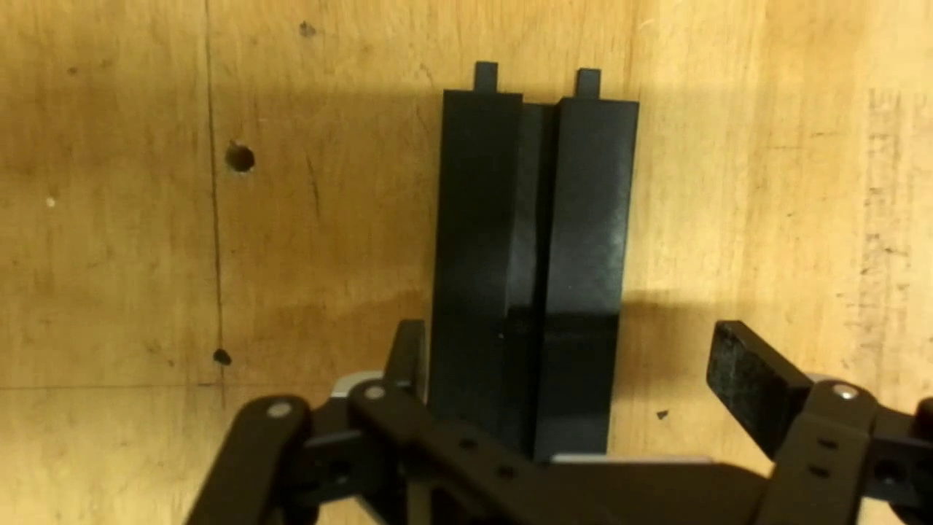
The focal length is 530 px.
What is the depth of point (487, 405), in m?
0.187
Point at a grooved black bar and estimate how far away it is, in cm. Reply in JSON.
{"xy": [598, 122], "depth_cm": 17.7}
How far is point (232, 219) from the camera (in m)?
0.186
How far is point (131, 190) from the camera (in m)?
0.183
